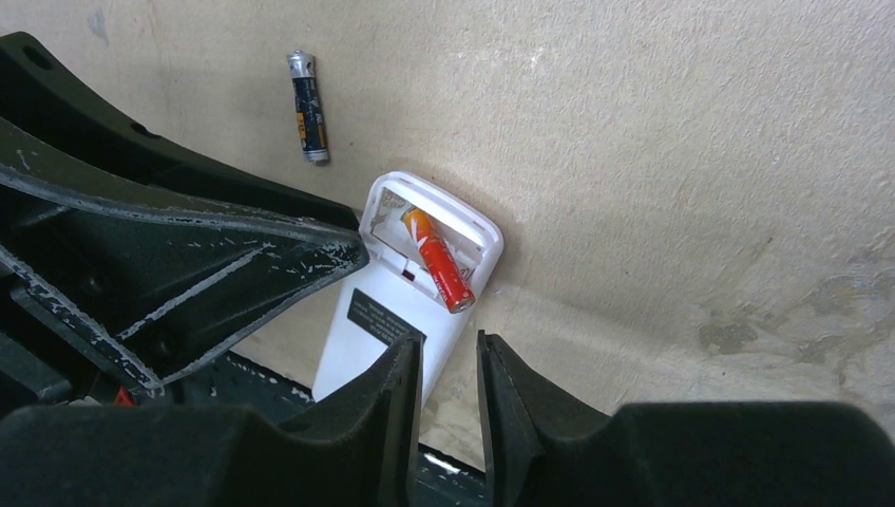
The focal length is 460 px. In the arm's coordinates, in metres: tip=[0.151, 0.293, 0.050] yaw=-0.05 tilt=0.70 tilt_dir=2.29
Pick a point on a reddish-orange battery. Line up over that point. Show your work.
Reddish-orange battery: at (455, 290)
Spot straight below the gripper: (500, 299)
Error right in the picture ≈ -0.005 m
Error up in the picture ≈ 0.013 m
Picture right, in the arm's axes = (cos(yaw), sin(yaw)) = (cos(-0.05), sin(-0.05)) = (0.999, -0.050)
Picture up, in the arm's axes = (-sin(yaw), cos(yaw)) = (0.050, 0.999)
Move = error right × picture right + error up × picture up = -0.005 × (0.999, -0.050) + 0.013 × (0.050, 0.999) = (-0.004, 0.013) m
New position = tip + move = (0.151, 0.293) + (-0.004, 0.013) = (0.147, 0.306) m
Length of the move = √((-0.004)² + 0.013²) = 0.014 m
Already lined up (within 0.02 m)? 0.014 < 0.02, so yes
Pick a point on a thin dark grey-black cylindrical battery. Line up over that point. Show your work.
Thin dark grey-black cylindrical battery: at (311, 129)
Spot straight below the gripper: (500, 299)
Error right in the picture ≈ -0.079 m
Error up in the picture ≈ 0.063 m
Picture right, in the arm's axes = (cos(yaw), sin(yaw)) = (cos(-0.05), sin(-0.05)) = (0.999, -0.050)
Picture up, in the arm's axes = (-sin(yaw), cos(yaw)) = (0.050, 0.999)
Move = error right × picture right + error up × picture up = -0.079 × (0.999, -0.050) + 0.063 × (0.050, 0.999) = (-0.076, 0.067) m
New position = tip + move = (0.151, 0.293) + (-0.076, 0.067) = (0.075, 0.360) m
Length of the move = √((-0.076)² + 0.067²) = 0.101 m
Already lined up (within 0.02 m)? 0.101 ≥ 0.02, so no
